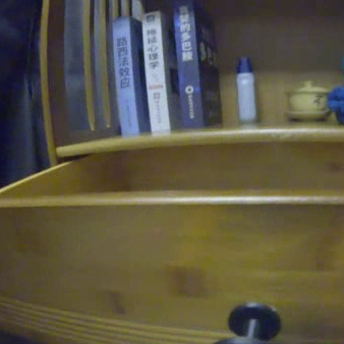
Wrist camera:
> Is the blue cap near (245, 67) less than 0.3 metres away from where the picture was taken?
nope
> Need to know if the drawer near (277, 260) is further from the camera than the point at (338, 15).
nope
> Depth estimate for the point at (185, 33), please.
51.6 centimetres
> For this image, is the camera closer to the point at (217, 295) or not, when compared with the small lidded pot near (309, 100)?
yep
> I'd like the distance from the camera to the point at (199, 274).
14.2 centimetres
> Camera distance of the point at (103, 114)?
53.8 centimetres
